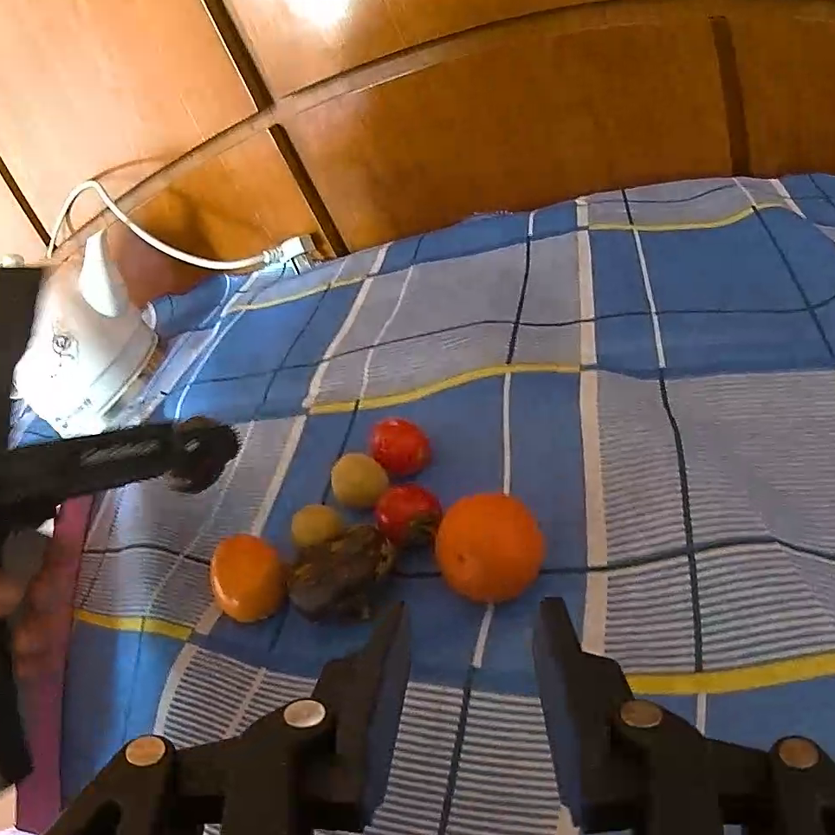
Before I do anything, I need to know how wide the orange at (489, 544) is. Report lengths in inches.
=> ~1.5 in
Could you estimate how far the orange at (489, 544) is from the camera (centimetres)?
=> ~17.7 cm
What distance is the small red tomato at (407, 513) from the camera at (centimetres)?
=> ~21.2 cm
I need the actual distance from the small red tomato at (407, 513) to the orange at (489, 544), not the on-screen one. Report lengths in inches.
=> ~1.9 in
